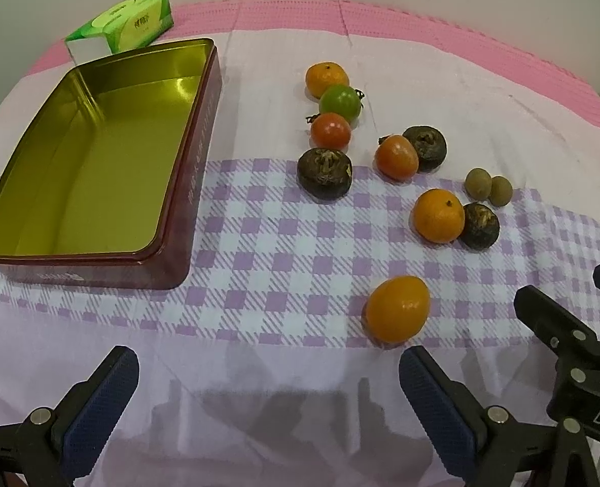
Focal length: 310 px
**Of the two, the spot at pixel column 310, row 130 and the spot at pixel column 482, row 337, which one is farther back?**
I'd go with the spot at pixel column 310, row 130.

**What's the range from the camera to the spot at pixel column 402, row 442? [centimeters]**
Close to 15.6 cm.

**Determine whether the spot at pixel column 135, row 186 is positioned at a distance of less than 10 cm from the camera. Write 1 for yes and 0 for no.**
0

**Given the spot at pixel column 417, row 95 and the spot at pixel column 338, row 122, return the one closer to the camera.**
The spot at pixel column 338, row 122.

